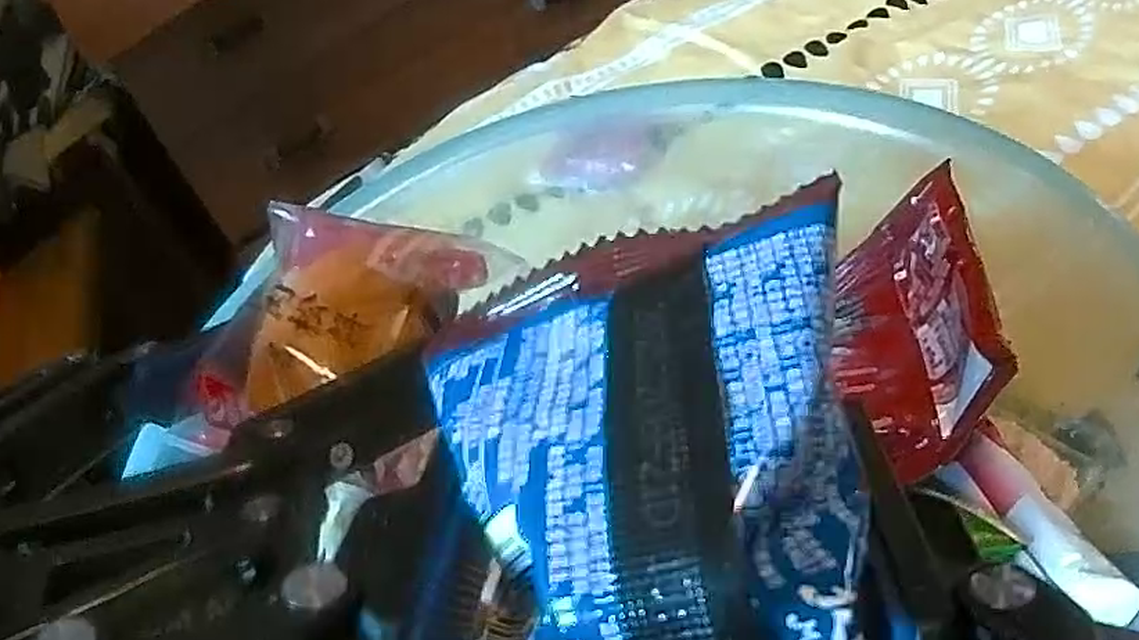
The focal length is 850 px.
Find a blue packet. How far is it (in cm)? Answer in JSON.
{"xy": [639, 419], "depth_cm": 10.1}
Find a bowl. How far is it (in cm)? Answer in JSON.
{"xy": [1116, 349], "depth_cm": 23.6}
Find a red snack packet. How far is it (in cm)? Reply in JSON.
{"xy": [923, 356], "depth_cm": 26.5}
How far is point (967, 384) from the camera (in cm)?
23.6
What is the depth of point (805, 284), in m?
0.111
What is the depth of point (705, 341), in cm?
10.8
